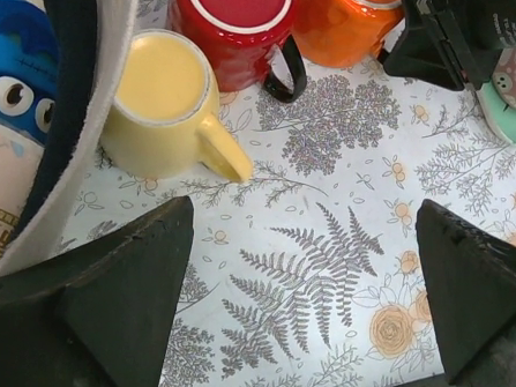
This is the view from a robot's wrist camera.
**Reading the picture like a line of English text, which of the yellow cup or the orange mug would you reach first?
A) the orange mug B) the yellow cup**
B

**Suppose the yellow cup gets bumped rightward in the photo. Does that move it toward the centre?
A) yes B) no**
A

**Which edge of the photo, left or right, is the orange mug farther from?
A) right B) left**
B

